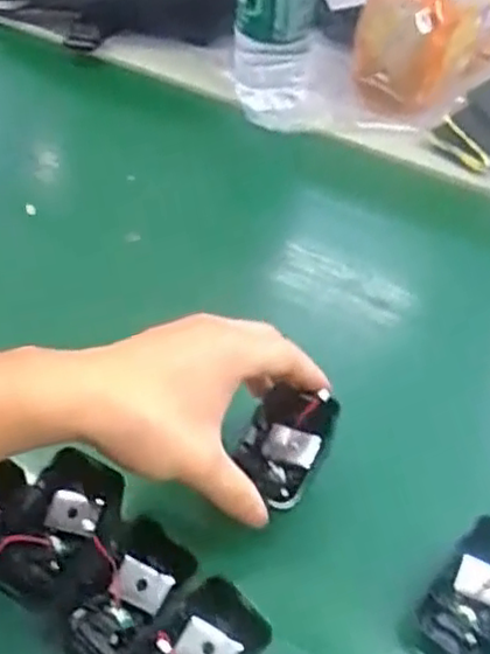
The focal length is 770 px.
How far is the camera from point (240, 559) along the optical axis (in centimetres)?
42.5

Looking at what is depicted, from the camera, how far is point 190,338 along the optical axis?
1.199ft

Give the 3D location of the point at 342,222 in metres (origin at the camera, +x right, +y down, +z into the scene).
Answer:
(0.083, -0.087, 0.670)

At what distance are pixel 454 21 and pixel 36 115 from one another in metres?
0.469

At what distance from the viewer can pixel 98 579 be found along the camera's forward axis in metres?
0.379

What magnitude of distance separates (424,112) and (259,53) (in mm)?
149

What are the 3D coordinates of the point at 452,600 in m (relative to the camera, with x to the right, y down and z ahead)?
(0.105, 0.139, 0.384)

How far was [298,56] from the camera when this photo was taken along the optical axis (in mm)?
678

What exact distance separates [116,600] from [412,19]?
516mm

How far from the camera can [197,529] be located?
0.426 m

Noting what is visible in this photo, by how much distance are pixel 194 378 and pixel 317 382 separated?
0.088 m

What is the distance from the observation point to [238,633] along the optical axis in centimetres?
35.1

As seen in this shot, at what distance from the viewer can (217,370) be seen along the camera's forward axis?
35.6cm

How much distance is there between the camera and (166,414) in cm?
34.6

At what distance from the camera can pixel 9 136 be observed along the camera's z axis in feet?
3.037

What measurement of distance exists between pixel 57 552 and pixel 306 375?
6.26 inches

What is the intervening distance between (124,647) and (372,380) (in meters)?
0.363

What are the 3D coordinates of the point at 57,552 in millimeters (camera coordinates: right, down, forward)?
(-97, 117, 389)
